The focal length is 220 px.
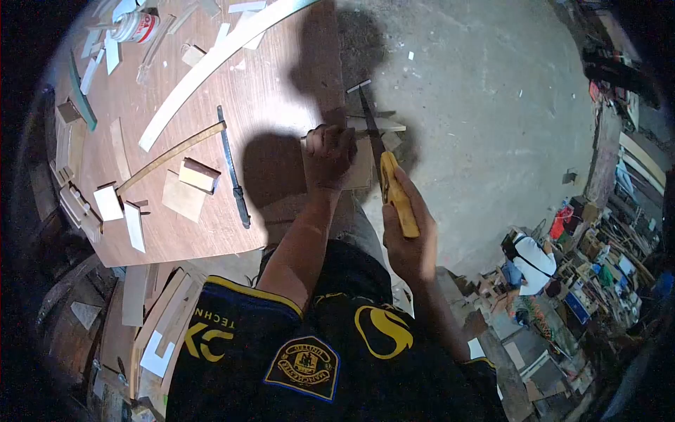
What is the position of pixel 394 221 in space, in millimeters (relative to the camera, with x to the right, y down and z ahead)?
(56, 4, 269)

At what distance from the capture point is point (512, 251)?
1.87 m

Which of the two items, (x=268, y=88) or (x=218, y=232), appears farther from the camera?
(x=218, y=232)

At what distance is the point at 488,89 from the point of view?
1.10m

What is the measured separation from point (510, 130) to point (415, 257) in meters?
1.84

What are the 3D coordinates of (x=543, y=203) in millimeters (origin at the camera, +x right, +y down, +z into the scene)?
(2543, -191, 1969)

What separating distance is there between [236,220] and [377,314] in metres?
0.43

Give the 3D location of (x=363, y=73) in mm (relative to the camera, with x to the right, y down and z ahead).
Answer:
(79, -784, 976)

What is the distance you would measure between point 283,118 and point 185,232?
1.441ft

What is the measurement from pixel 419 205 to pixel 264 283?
228 millimetres

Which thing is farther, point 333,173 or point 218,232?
point 218,232

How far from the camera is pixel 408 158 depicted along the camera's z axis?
51.53 inches

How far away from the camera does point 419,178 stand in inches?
55.44

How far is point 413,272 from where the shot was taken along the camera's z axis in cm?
25.7

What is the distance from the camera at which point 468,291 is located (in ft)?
7.82

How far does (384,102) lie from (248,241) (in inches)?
39.61

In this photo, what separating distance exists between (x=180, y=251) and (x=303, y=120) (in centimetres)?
56.5

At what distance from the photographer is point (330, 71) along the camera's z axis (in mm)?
368

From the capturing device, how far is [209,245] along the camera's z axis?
1.772 feet

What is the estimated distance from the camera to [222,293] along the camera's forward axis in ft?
0.68

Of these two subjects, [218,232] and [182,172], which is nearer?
[182,172]
